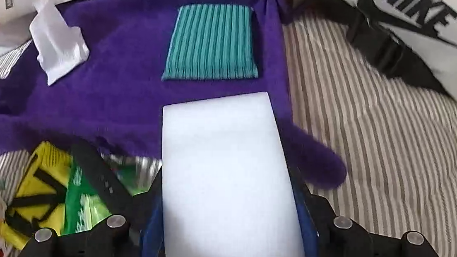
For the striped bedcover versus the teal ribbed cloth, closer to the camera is the striped bedcover.
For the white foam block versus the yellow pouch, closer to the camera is the white foam block.
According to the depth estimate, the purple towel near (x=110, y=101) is 238 millimeters from the camera.
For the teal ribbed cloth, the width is 85 millimeters.
